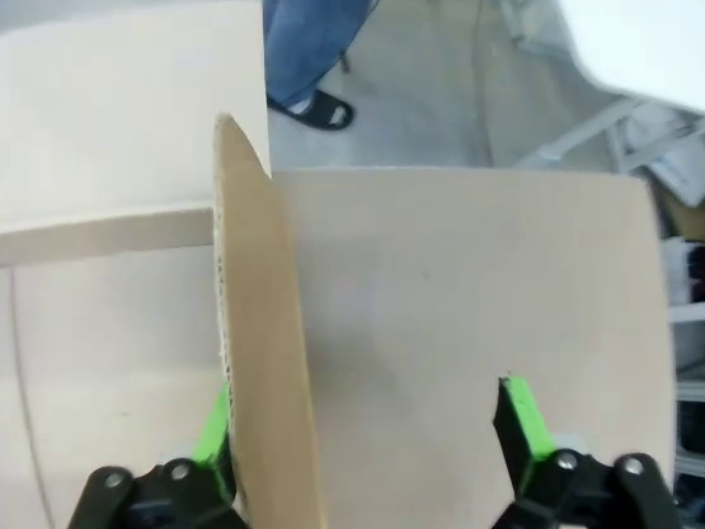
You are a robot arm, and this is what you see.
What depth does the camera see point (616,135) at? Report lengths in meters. 1.446
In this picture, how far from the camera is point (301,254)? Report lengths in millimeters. 360
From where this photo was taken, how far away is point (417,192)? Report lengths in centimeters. 38.9
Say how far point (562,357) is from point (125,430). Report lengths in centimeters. 38.2
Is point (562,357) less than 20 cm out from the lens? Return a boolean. False
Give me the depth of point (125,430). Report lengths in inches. 12.1
